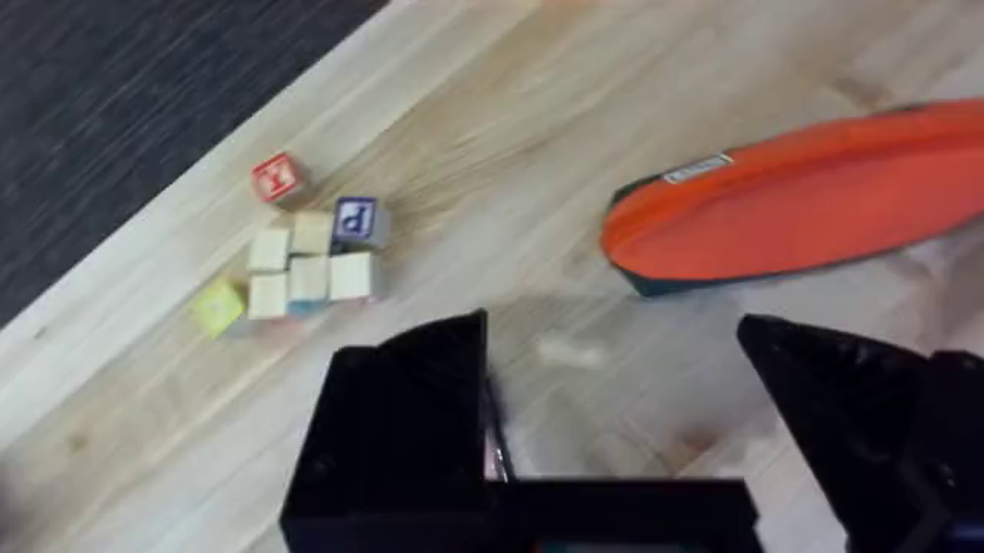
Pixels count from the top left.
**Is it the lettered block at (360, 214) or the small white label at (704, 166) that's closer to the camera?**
small white label

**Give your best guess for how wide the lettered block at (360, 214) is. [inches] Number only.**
1.4

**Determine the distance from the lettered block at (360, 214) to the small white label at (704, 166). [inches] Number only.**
8.8

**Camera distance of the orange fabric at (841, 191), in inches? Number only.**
11.4

